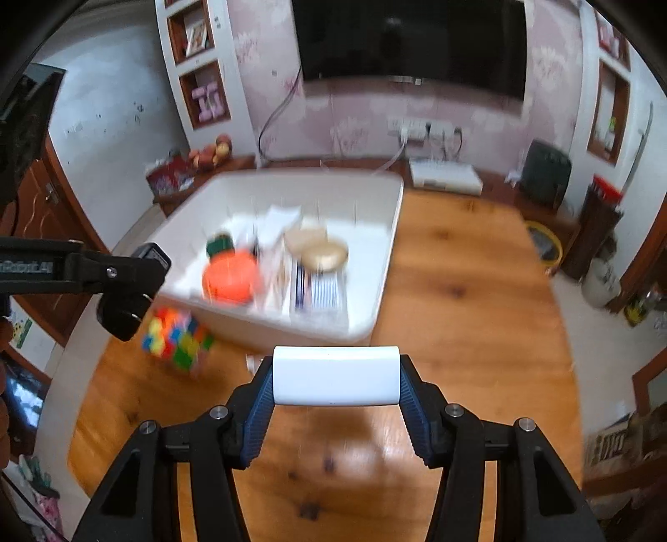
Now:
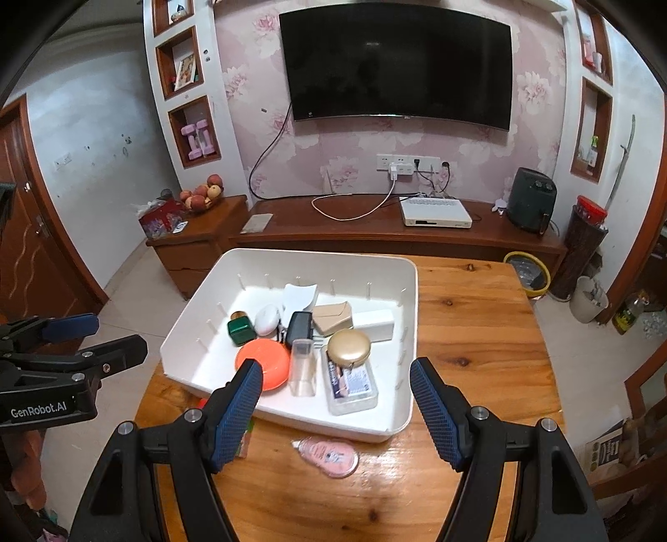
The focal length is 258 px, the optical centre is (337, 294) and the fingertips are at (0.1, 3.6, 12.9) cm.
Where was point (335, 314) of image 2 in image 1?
[315, 232]
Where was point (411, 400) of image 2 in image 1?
[379, 300]
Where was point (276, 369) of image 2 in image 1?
[242, 278]
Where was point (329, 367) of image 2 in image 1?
[297, 278]
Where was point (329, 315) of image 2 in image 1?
[307, 232]
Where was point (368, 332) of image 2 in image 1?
[346, 246]
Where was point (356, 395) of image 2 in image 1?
[323, 311]
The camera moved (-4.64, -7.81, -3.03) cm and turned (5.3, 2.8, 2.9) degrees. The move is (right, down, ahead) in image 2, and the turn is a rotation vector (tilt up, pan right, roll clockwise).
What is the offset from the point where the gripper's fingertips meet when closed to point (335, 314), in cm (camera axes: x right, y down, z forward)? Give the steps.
Match in image 1: (315, 232)
Lens distortion: small
With the camera's turn undone = (315, 232) rotated by (-5.3, -2.8, -2.9) degrees = (300, 258)
Disparity in y = 258 − 314 = -56 px
Pixels from centre = 258 − 294 = -36 px
Depth = (focal length × move down − pixels from centre × move ahead) ÷ disparity = (258 × (-7.81) − (-36) × (-3.03)) ÷ (-56) = (-2014.98 − 109.08) ÷ (-56) = -2124.06 ÷ (-56) = 37.9 cm
Right of the camera = (x − centre x) × depth ÷ focal length = (335 − 337) × 37.9 ÷ 258 = -0.3 cm
Down from the camera = (y − centre y) × depth ÷ focal length = (314 − 294) × 37.9 ÷ 258 = 2.9 cm
From the fingertips = (right, down, depth) − fingertips = (-0.3, 2.9, 37.9) − (0.1, 3.6, 12.9) = (-0.4, -0.7, 25.0) cm
Would closing now pinch that exact spot? no
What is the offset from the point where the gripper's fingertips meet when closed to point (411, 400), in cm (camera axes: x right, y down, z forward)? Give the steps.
Match in image 1: (379, 300)
Lens distortion: too large to triangulate
Depth ≈ 21.9 cm
Right of the camera ≈ 6.9 cm
Down from the camera ≈ 9.9 cm
From the fingertips = (right, down, depth) − fingertips = (6.9, 9.9, 21.9) − (0.1, 3.6, 12.9) = (6.8, 6.3, 9.0) cm
Would closing now pinch that exact spot? no
